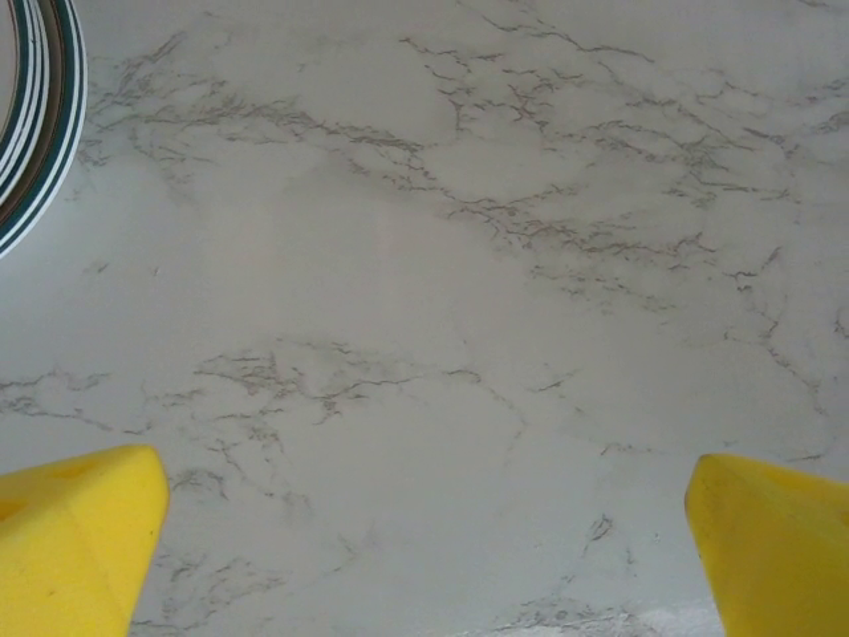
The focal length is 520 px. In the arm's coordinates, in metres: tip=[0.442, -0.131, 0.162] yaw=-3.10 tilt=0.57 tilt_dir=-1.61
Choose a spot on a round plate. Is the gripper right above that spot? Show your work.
Round plate: pixel (36, 189)
Where the gripper would land: (413, 396)
Error right in the picture ≈ -0.155 m
Error up in the picture ≈ 0.088 m
Picture right, in the arm's axes = (cos(yaw), sin(yaw)) = (cos(-3.10), sin(-3.10)) = (-0.999, -0.042)
Picture up, in the arm's axes = (-sin(yaw), cos(yaw)) = (0.042, -0.999)
Move = error right × picture right + error up × picture up = -0.155 × (-0.999, -0.042) + 0.088 × (0.042, -0.999) = (0.159, -0.081) m
Target = tip + move = (0.442, -0.131) + (0.159, -0.081) = (0.601, -0.212) m
Distance to move = √(0.159² + (-0.081)²) = 0.178 m
Lined up (within 0.02 m)? 0.178 ≥ 0.02, so no
